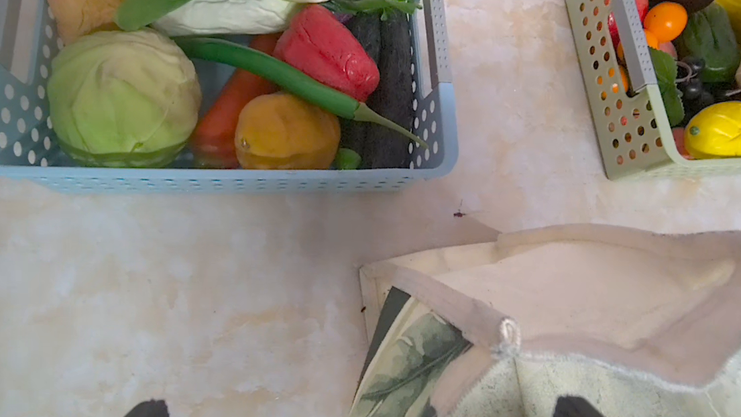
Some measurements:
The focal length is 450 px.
**Question:** For grasp planning: is the width of the red pepper more than 0.08 m? Return a boolean.
**Answer:** False

**Question:** Could you check if the red pepper is to the left or right of the blue basket at column 207, row 182 in this image?
**Answer:** Right.

**Question:** Reply with right or left: which side of the green cabbage is the red pepper on in the image?
**Answer:** Right.

**Question:** Within the camera frame, is the blue basket at column 207, row 182 situated up or down from the green cabbage?
**Answer:** Down.

**Question:** Which way, up or down in the image, would the red pepper have to slide to end up at the blue basket at column 207, row 182?
**Answer:** Down.

